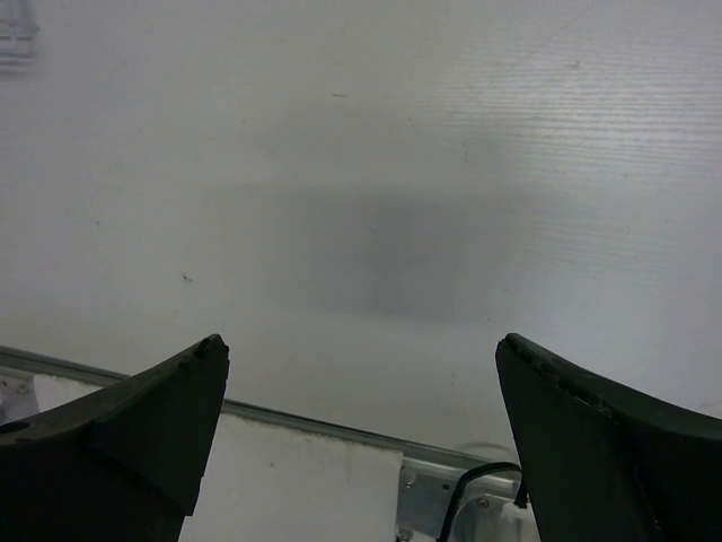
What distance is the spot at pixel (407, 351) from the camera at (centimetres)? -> The estimated depth of the spot at pixel (407, 351) from the camera is 34.9 cm.
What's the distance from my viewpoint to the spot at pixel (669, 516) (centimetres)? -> The range from the camera to the spot at pixel (669, 516) is 6.5 cm.
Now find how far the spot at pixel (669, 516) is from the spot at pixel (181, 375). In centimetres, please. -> Measured point to point, the spot at pixel (181, 375) and the spot at pixel (669, 516) are 10.3 cm apart.
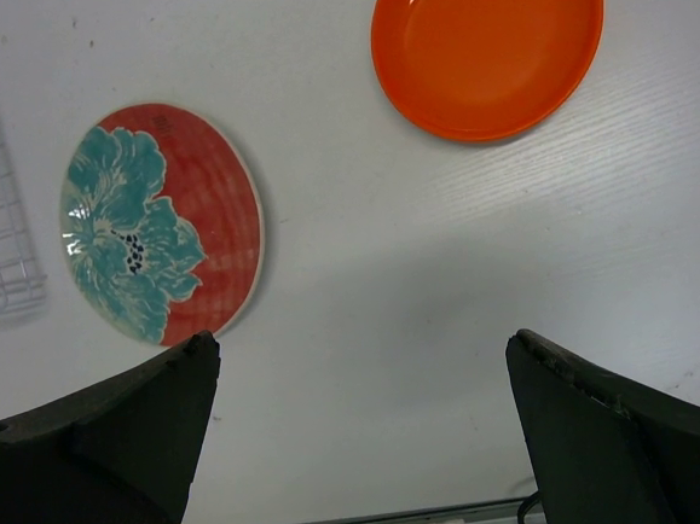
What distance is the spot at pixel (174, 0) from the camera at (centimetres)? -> The estimated depth of the spot at pixel (174, 0) from the camera is 41.1 cm.
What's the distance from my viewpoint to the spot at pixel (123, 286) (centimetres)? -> The range from the camera to the spot at pixel (123, 286) is 45.2 cm.
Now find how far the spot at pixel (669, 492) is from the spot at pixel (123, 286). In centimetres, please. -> Measured point to point, the spot at pixel (123, 286) and the spot at pixel (669, 492) are 46.4 cm apart.
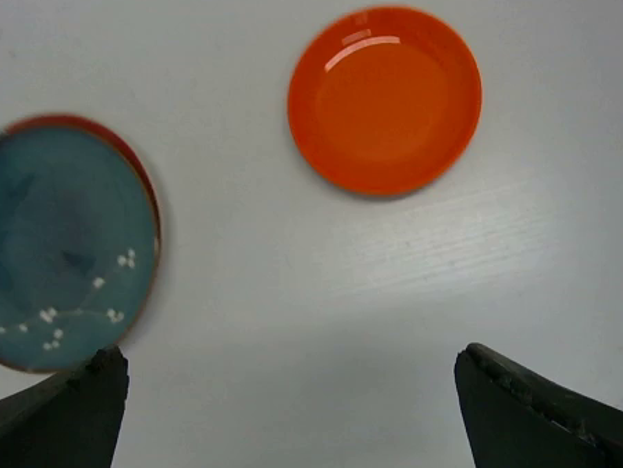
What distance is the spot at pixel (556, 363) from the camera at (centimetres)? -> The estimated depth of the spot at pixel (556, 363) from the camera is 42.2 cm.
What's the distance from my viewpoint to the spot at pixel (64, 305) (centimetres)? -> The range from the camera to the spot at pixel (64, 305) is 46.9 cm.
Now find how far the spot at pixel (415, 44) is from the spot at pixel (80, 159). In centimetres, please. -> Measured point to point, the spot at pixel (80, 159) and the spot at pixel (415, 44) are 29.9 cm apart.
